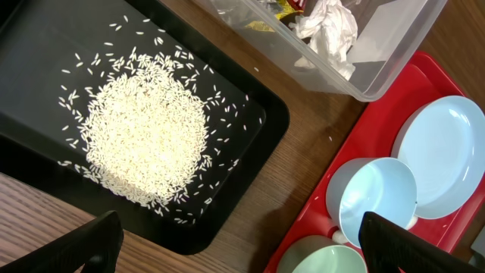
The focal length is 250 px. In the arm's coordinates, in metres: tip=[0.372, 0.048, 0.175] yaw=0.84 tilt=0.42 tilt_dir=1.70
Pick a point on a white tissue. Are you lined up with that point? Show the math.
White tissue: at (329, 26)
Going straight down, the gripper lands at: (195, 145)
Error right in the image ≈ 0.124 m
Error up in the image ≈ 0.121 m
Image right, in the arm's axes = (cos(yaw), sin(yaw)) = (cos(0.84), sin(0.84)) = (0.667, 0.745)
Image up, in the arm's axes = (-sin(yaw), cos(yaw)) = (-0.745, 0.667)
Move = error right × image right + error up × image up = 0.124 × (0.667, 0.745) + 0.121 × (-0.745, 0.667) = (-0.007, 0.173) m
Goal = tip + move = (0.372, 0.048) + (-0.007, 0.173) = (0.365, 0.221) m
Distance to move = √((-0.007)² + 0.173²) = 0.173 m
Lined up (within 0.02 m)? 0.173 ≥ 0.02, so no
